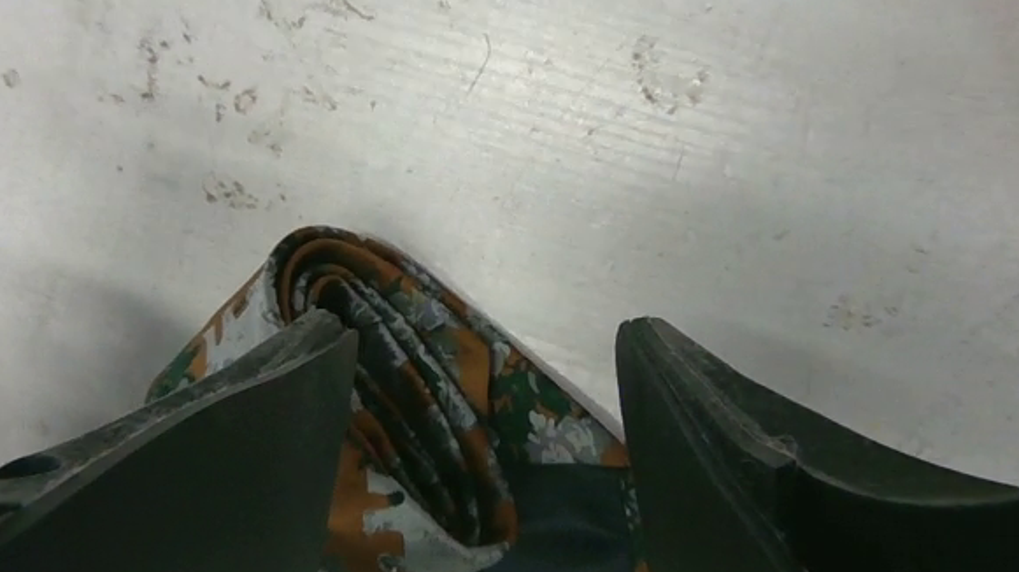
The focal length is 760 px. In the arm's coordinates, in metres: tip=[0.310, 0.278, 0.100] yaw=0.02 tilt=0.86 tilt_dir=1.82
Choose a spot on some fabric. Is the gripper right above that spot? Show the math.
Fabric: pixel (467, 421)
Spot straight below the gripper: (558, 278)
Gap right in the image ≈ -0.025 m
Gap up in the image ≈ -0.043 m
Image right, in the arm's axes = (cos(yaw), sin(yaw)) = (cos(0.02), sin(0.02)) = (1.000, 0.020)
Image up, in the arm's axes = (-sin(yaw), cos(yaw)) = (-0.020, 1.000)
Move = gap right × image right + gap up × image up = -0.025 × (1.000, 0.020) + (-0.043) × (-0.020, 1.000) = (-0.024, -0.043) m
New position = tip + move = (0.310, 0.278) + (-0.024, -0.043) = (0.286, 0.235) m
Distance to move = √((-0.024)² + (-0.043)²) = 0.049 m
Lined up (within 0.02 m)? 0.049 ≥ 0.02, so no
